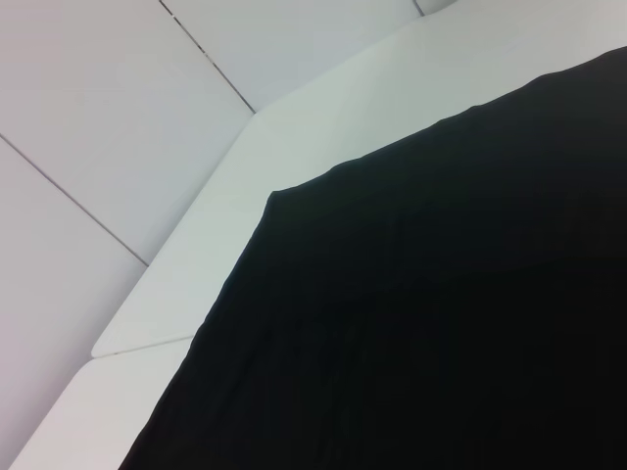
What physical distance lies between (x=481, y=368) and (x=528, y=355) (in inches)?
1.16

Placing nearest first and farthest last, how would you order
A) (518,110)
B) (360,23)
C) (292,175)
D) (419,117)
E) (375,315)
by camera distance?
(375,315) → (518,110) → (419,117) → (292,175) → (360,23)

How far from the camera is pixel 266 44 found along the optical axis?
1017 millimetres

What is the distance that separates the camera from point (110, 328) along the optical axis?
2.758 feet

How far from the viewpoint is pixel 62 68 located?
2.934 feet

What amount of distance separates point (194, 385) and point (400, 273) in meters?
0.23

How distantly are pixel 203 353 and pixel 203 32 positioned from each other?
2.089ft

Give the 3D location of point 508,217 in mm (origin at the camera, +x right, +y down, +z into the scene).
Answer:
(142, -14, 447)

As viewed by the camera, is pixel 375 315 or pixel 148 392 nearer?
pixel 375 315

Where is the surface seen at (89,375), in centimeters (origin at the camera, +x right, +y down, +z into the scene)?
(-29.5, 17.8, 76.8)

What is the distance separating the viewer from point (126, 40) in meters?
0.97

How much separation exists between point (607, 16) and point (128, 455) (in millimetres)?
612

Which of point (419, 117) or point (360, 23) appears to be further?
point (360, 23)

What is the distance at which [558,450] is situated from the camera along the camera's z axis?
0.968ft

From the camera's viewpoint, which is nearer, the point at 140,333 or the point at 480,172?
the point at 480,172

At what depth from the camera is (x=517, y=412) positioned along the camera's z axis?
1.066ft

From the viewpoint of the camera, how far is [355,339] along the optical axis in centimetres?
46.1

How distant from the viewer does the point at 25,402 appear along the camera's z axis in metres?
0.81

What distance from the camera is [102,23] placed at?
0.94 m

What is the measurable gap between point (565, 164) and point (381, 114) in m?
0.34

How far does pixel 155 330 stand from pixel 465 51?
1.676 feet

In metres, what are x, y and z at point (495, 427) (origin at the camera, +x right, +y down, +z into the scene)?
(0.096, 0.104, 0.327)

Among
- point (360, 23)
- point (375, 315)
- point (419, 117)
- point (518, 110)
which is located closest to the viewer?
point (375, 315)
